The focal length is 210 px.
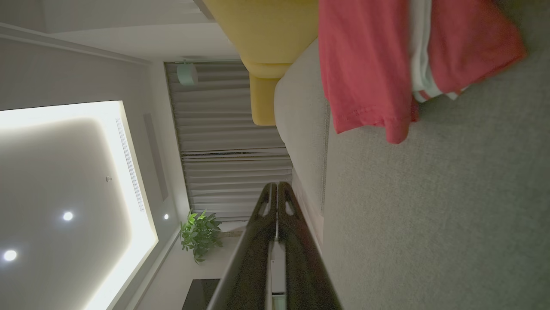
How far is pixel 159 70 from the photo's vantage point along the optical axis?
3258mm

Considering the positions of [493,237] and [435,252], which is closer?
[493,237]

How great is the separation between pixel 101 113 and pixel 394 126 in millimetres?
3312

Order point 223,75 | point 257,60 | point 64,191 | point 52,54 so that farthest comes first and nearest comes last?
point 223,75 → point 64,191 → point 52,54 → point 257,60

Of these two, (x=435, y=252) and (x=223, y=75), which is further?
(x=223, y=75)

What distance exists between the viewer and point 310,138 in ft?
2.065

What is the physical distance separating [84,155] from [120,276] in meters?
1.605

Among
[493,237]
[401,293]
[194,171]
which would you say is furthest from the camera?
[194,171]

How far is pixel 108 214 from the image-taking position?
8.713 ft

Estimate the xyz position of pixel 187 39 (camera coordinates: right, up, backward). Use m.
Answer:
(-0.820, 1.242, -1.955)

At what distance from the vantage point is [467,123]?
0.118m

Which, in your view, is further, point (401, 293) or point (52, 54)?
point (52, 54)

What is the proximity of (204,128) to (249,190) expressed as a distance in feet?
4.616

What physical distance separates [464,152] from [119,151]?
3540 mm

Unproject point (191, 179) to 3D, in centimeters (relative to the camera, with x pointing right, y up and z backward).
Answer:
(-158.0, -14.0, -399.4)

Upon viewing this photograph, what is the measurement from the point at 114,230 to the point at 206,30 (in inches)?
105.70

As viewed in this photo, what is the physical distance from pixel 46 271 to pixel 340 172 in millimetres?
2837

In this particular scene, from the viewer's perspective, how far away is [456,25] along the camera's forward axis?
3.89 inches

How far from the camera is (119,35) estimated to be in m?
1.687

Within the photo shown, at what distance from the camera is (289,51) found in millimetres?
964

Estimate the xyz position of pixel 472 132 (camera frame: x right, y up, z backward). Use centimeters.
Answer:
(11.1, 2.2, -11.5)

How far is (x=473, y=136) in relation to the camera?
11.5cm

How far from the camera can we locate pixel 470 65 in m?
0.100
